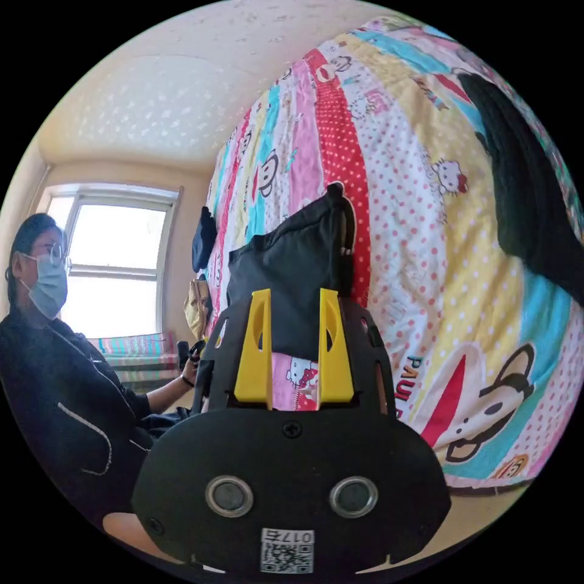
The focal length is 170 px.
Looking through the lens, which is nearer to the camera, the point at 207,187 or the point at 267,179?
the point at 267,179

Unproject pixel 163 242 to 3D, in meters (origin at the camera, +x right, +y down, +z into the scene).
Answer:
(-1.320, -0.570, 1.398)

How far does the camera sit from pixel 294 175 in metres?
0.355

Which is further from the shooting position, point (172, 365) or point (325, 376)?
point (172, 365)

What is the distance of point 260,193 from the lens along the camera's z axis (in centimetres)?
47.0

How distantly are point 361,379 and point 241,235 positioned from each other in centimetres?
58.6

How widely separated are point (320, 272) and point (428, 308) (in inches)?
6.52

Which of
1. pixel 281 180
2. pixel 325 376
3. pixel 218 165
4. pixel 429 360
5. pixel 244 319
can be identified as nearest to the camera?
pixel 325 376

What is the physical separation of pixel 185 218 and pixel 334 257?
5.797 feet

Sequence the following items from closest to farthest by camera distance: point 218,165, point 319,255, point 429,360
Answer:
point 429,360, point 319,255, point 218,165

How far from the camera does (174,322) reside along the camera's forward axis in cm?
140.4

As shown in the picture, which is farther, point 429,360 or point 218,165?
point 218,165

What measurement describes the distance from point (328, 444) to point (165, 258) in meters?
1.811

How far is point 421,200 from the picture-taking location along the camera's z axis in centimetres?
15.6

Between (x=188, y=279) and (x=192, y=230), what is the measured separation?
1.607ft

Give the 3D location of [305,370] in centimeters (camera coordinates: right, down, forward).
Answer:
(2.5, 13.0, 28.6)

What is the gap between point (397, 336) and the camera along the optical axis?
0.185 metres

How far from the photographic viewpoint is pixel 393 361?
0.182 metres

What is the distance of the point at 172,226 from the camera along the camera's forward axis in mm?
1329

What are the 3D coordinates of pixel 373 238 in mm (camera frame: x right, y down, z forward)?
(116, -83, 214)

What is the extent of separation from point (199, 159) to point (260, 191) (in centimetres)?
147.8

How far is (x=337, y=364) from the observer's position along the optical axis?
7.0 centimetres

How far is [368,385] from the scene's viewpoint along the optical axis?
61 mm
